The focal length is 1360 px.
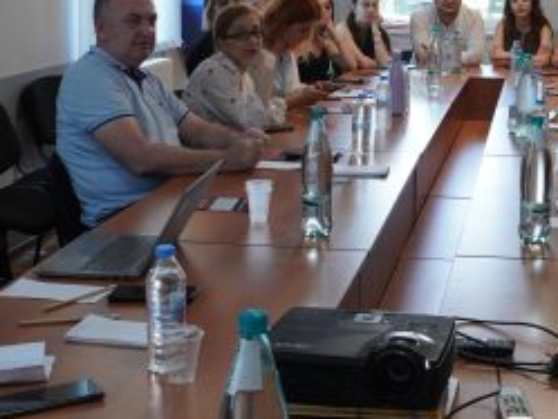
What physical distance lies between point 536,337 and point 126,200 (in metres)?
2.20

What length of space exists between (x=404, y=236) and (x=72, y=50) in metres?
3.14

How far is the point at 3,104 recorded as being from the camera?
248 inches

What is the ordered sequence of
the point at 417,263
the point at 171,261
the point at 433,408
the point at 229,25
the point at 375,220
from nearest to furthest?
the point at 433,408, the point at 171,261, the point at 375,220, the point at 417,263, the point at 229,25

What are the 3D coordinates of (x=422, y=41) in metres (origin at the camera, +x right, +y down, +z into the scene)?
(0.99, -1.16, 9.40)

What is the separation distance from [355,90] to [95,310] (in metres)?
4.85

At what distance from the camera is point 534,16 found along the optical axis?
9642 mm

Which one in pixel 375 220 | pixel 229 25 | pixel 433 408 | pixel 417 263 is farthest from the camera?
pixel 229 25

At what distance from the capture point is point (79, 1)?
7.34 meters

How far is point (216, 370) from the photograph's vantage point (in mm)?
2296

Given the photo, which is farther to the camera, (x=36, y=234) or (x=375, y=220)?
(x=36, y=234)

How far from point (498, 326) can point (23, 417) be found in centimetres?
97

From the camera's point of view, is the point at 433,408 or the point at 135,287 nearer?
the point at 433,408

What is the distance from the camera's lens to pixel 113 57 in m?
4.52

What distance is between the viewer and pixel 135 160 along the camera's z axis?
437cm

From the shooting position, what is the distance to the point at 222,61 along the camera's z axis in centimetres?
550

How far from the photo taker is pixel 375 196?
13.2 feet

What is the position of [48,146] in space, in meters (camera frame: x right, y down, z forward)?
(-1.14, -0.31, 6.76)

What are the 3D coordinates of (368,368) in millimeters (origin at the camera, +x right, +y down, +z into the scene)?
(128, 228, 1941)

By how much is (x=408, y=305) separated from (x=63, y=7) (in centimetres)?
365

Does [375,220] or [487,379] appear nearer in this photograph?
[487,379]

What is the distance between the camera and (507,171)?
466cm

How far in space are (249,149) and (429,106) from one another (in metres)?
2.36
